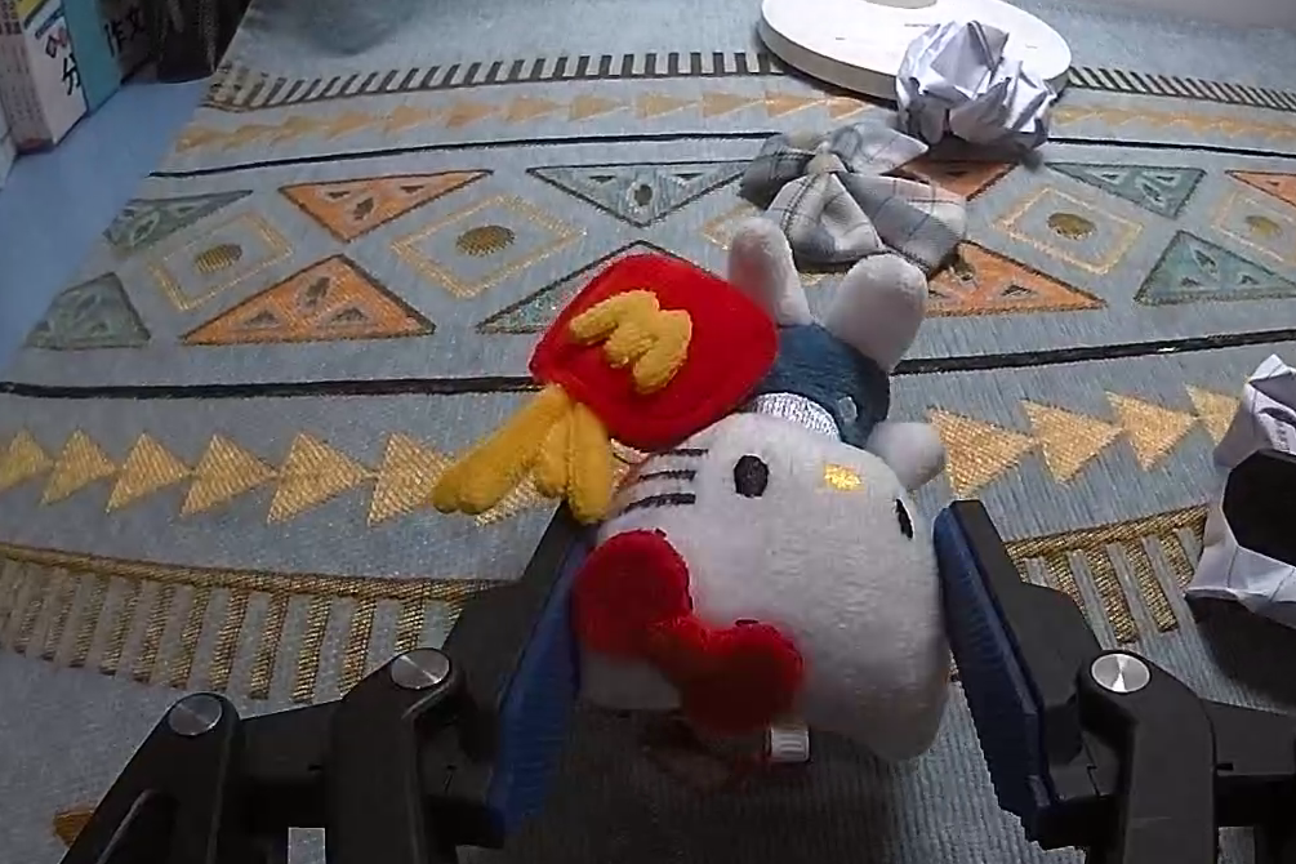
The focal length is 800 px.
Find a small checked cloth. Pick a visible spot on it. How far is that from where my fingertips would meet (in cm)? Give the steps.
Where the fingertips would meet: at (764, 522), depth ≈ 13.1 cm
Small checked cloth: at (827, 190), depth ≈ 24.3 cm
Forward = object depth - fingertip depth = 24.3 - 13.1 = 11.2 cm
Right of the fingertips ≈ 1.9 cm
Down from the fingertips ≈ -7.3 cm
Distance = √(forward² + right² + down²) = √(11.2² + 1.9² + (-7.3)²) = 13.5 cm
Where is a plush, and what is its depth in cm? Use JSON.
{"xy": [756, 584], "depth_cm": 9.9}
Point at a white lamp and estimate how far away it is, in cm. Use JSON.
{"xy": [841, 32], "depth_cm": 35.1}
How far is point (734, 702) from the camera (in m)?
0.09
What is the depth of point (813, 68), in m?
0.34
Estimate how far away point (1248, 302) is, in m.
0.24
